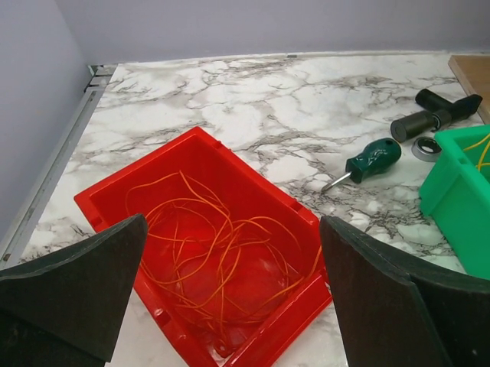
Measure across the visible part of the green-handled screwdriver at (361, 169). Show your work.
True size ≈ 2.6 cm
Opposite edges: (352, 157), (367, 177)
Size in pixels = √((367 - 352)² + (177 - 157)²) = 25 px
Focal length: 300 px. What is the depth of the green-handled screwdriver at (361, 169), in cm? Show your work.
Depth = focal length · true size / size in pixels = 300 · 2.6 / 25 = 31.2 cm
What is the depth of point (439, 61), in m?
0.475
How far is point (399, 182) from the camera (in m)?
0.325
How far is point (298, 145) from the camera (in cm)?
36.5
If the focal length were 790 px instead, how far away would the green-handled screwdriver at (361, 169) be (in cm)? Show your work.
Depth = focal length · true size / size in pixels = 790 · 2.6 / 25 = 82.2 cm
